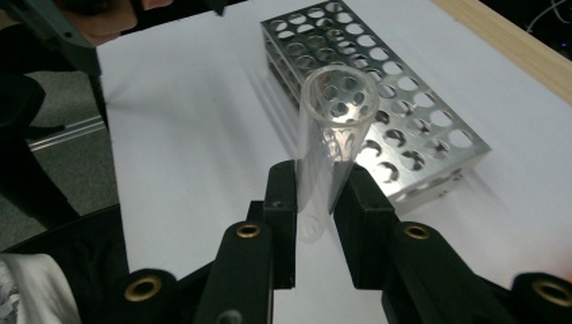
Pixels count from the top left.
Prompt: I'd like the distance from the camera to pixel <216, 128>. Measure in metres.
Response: Roughly 0.35 m.

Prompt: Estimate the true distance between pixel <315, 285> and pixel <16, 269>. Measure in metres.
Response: Roughly 0.37 m.

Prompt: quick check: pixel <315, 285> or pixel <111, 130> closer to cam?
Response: Pixel <315, 285>.

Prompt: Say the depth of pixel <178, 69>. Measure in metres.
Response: Roughly 0.41 m.

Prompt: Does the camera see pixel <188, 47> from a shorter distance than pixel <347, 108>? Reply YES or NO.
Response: NO.

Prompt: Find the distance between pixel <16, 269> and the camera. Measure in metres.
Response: Roughly 0.35 m.

